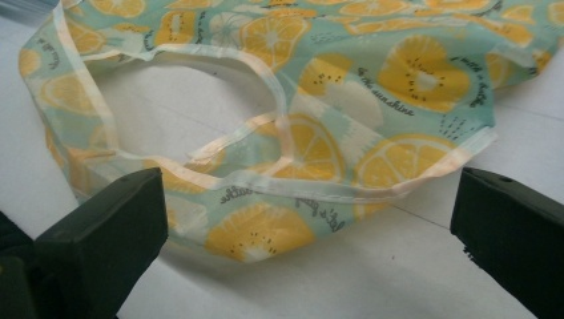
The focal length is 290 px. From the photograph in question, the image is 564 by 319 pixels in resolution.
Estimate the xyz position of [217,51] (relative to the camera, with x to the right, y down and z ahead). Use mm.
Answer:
(-46, -78, 208)

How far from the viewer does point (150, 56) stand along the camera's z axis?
236 mm

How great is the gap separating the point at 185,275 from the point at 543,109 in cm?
22.2

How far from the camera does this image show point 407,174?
0.13m

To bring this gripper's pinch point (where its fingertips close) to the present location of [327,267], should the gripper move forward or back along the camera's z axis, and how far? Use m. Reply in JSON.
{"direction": "forward", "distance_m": 0.022}

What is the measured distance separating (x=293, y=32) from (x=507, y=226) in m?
0.13

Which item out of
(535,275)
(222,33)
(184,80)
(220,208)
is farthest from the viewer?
(184,80)

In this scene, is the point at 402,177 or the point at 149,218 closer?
the point at 149,218

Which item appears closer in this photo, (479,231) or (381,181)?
(479,231)

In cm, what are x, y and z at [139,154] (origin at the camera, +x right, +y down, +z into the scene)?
(-9.2, -0.3, 18.7)

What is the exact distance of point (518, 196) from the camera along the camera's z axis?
0.227ft

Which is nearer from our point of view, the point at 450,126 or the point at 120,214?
the point at 120,214

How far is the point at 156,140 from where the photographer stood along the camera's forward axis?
0.19m

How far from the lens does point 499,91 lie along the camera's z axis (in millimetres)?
181

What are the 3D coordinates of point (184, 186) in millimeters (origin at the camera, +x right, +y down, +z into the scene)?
(-44, 13, 131)

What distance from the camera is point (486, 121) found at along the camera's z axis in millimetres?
134

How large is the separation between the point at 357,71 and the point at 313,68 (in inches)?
0.85

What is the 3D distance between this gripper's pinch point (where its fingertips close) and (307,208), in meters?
0.02

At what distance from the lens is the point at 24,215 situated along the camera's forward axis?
0.560 ft

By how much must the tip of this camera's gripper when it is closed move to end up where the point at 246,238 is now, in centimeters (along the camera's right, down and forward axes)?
(-2.3, 2.6, 0.6)

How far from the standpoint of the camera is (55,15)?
0.21 m

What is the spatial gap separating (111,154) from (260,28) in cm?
11.2

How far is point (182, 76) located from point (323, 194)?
16.3 cm

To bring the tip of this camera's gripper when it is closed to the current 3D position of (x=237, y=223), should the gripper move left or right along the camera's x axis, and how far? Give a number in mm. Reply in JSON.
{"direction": "left", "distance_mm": 27}

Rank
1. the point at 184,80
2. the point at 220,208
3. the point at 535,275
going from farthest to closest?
the point at 184,80
the point at 220,208
the point at 535,275

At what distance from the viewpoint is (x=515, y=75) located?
0.520ft

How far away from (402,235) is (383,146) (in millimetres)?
44
